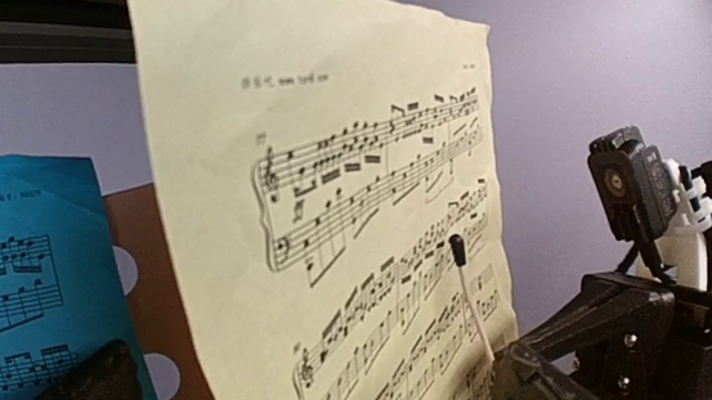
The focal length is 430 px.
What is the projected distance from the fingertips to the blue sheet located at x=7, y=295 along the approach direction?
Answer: 0.019 metres
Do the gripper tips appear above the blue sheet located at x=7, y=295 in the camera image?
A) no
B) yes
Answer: A
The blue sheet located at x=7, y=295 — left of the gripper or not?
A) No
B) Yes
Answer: B
